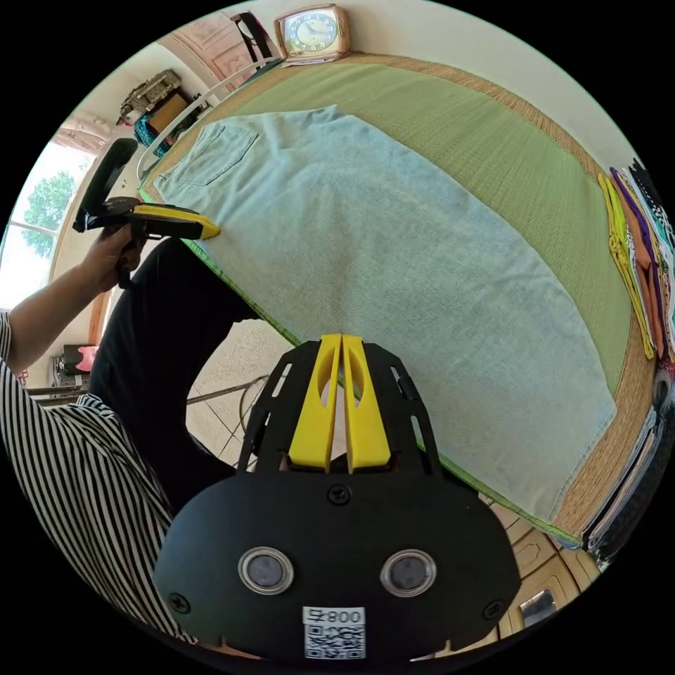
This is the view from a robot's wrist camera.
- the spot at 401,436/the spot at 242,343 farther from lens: the spot at 242,343
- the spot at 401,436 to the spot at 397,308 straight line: 14cm
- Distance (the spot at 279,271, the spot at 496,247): 25cm
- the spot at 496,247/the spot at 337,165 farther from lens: the spot at 337,165
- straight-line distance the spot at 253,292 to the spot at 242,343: 75cm
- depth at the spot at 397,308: 18cm
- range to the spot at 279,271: 21cm
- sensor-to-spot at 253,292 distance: 22cm
